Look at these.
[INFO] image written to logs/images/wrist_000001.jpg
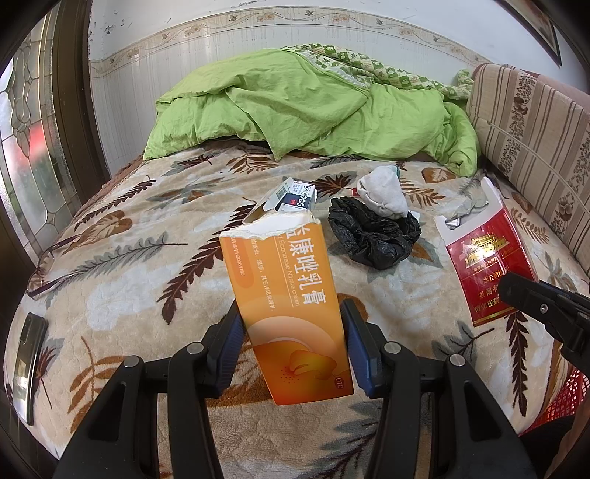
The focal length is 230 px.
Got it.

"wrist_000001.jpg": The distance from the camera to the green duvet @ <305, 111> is 48.4 cm.
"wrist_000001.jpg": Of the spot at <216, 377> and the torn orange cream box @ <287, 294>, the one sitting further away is the torn orange cream box @ <287, 294>.
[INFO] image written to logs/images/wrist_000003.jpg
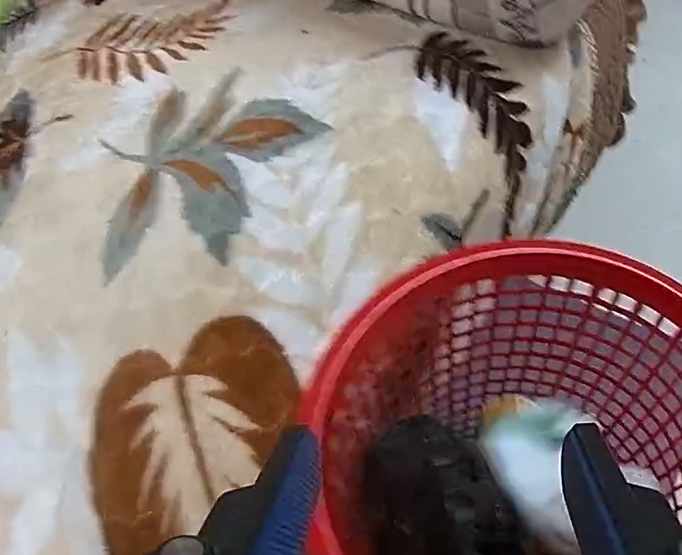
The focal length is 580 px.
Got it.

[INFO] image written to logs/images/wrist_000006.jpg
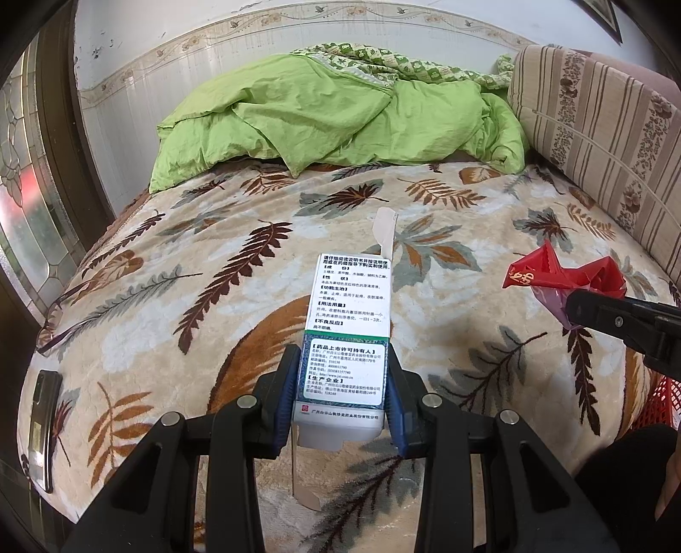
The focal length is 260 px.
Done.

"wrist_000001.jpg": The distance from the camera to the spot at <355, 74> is 52.9 cm.
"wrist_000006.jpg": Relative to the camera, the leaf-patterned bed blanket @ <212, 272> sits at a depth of 29.3 cm.
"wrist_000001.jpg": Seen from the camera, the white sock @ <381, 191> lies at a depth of 23.8 cm.
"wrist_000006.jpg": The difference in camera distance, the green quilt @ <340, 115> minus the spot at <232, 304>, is 26.3 cm.
